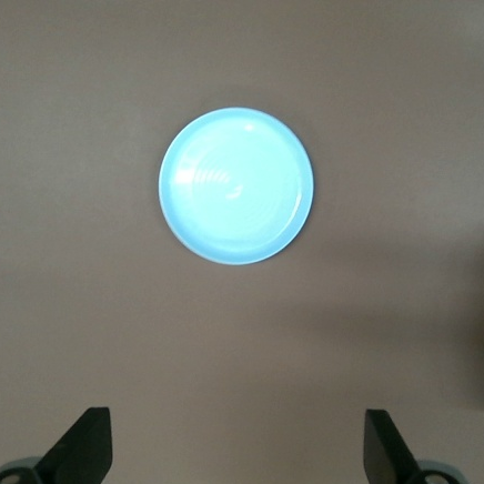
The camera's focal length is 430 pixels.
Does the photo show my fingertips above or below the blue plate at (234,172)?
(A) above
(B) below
B
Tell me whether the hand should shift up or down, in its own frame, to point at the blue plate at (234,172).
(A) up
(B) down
A
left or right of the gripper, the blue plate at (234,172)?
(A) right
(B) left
B
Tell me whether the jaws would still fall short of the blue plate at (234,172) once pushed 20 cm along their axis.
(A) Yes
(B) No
A
